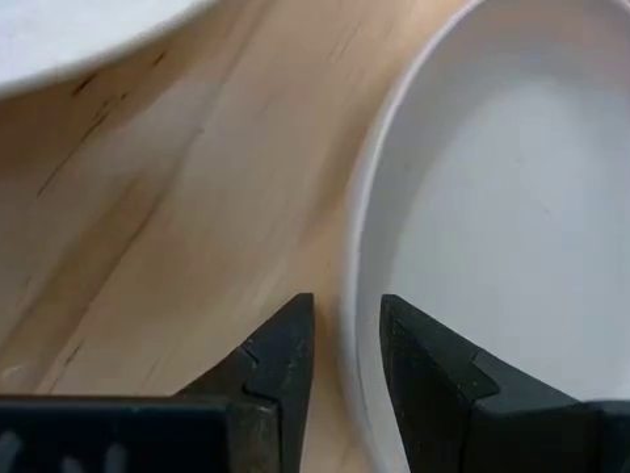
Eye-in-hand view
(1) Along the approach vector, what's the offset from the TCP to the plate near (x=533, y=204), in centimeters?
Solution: 4.9 cm.
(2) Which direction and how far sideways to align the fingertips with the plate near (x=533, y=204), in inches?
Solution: Right: 2.7 in.
